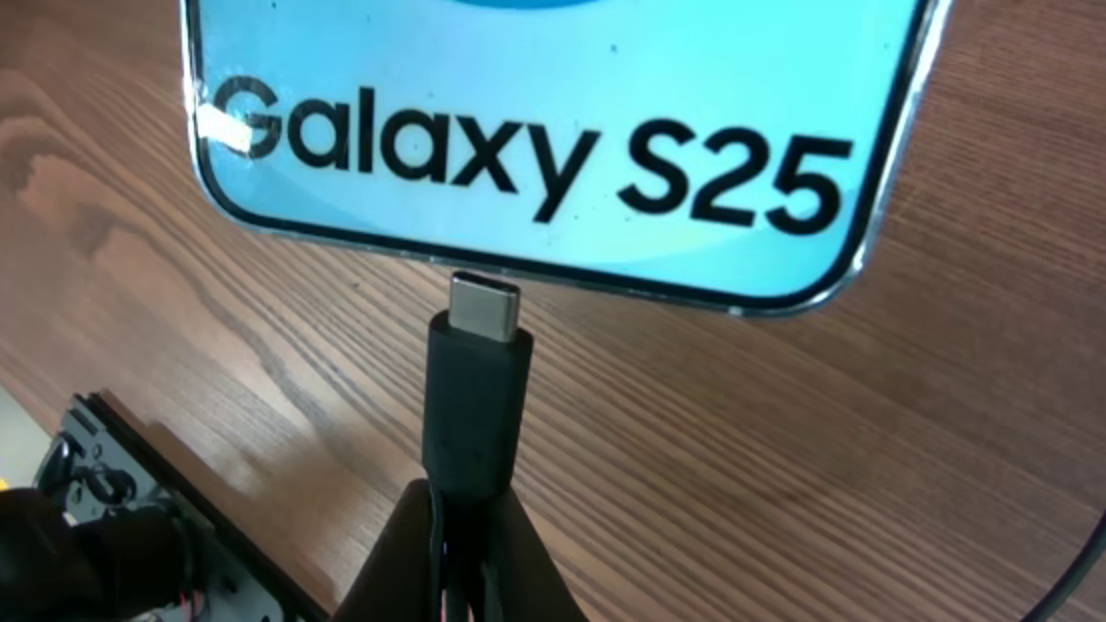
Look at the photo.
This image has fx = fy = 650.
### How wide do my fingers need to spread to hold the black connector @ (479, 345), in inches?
Roughly 0.5 inches.

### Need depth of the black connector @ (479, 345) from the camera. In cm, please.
8.2 centimetres, roughly.

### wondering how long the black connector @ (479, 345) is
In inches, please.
Around 1.2 inches long.

